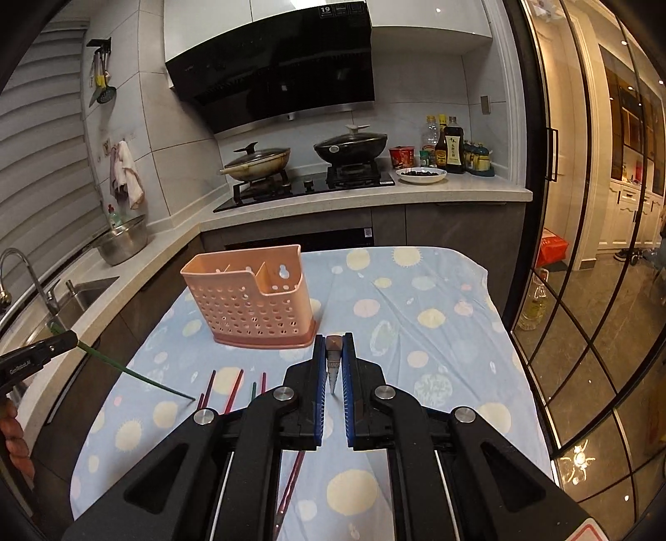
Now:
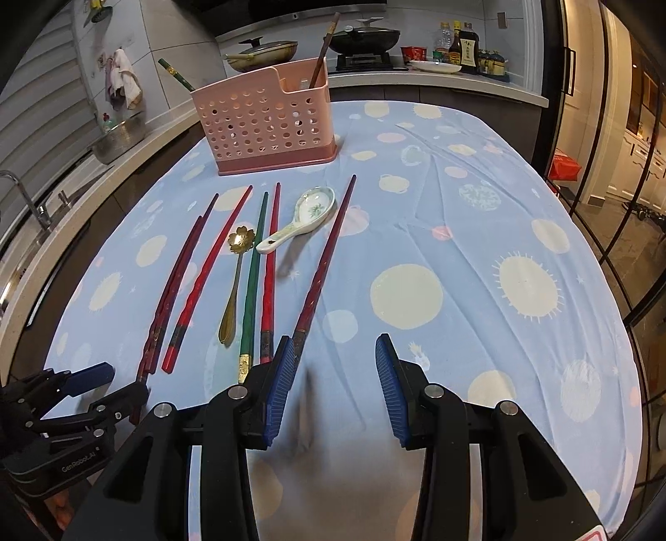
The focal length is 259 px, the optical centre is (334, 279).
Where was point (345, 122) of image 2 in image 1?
[327, 278]
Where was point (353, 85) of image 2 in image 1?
[341, 208]
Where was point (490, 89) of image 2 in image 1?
[474, 196]
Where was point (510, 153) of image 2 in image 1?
[481, 309]
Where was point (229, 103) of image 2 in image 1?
[216, 293]
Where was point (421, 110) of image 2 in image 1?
[400, 256]
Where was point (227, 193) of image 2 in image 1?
[222, 372]
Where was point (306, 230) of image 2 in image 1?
hidden
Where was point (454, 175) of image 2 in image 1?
[415, 365]
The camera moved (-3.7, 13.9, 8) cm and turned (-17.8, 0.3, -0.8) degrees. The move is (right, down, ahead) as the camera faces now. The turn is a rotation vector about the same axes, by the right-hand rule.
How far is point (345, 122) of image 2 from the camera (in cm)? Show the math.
Match in image 1: (327, 278)
Lens distortion: too large to triangulate
Depth ≈ 43.7 cm
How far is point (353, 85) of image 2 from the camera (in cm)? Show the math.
Match in image 1: (341, 208)
Lens distortion: too large to triangulate
Depth ≈ 66.3 cm
